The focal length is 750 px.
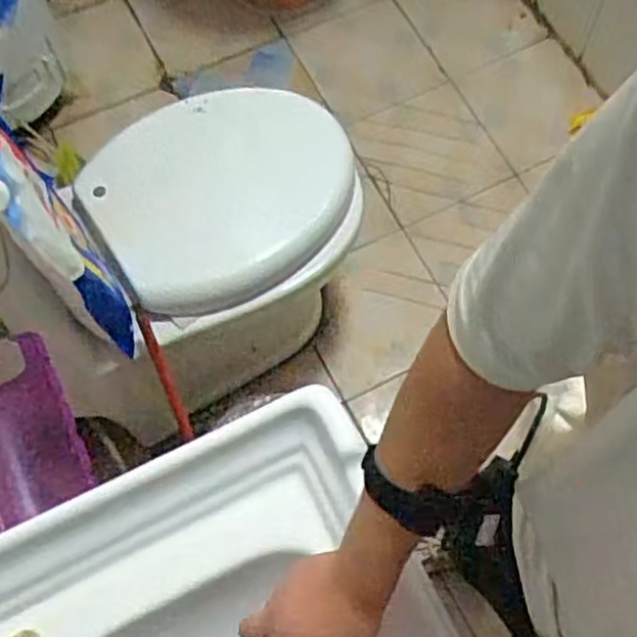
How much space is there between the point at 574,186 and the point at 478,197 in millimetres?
1302

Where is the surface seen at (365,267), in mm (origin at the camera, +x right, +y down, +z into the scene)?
(103, -106, 1597)

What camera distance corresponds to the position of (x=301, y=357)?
1.540 metres

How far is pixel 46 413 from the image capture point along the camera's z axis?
845 mm

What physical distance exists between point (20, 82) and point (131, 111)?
24.9cm

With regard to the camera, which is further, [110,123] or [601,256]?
[110,123]

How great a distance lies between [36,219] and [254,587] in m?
0.451

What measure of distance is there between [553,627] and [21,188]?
2.157 feet

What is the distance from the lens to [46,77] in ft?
4.826

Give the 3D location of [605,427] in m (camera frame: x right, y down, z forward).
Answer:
(0.139, 0.053, 0.353)

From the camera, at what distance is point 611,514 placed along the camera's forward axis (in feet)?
1.233

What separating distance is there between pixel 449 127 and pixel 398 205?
0.668 ft

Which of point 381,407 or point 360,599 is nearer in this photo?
point 360,599

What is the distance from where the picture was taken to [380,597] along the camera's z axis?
0.513 metres

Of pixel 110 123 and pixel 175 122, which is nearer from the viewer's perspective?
pixel 175 122

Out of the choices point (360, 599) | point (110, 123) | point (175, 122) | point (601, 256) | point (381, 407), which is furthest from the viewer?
point (110, 123)

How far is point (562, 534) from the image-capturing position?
1.447 feet

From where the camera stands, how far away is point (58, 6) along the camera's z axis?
5.332 ft

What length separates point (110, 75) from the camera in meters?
1.544

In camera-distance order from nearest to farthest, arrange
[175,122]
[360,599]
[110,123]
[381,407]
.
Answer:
[360,599] → [175,122] → [381,407] → [110,123]

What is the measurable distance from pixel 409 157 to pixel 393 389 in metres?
0.501

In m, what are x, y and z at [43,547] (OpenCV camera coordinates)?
(-0.224, 0.189, 0.624)

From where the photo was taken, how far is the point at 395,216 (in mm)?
1569
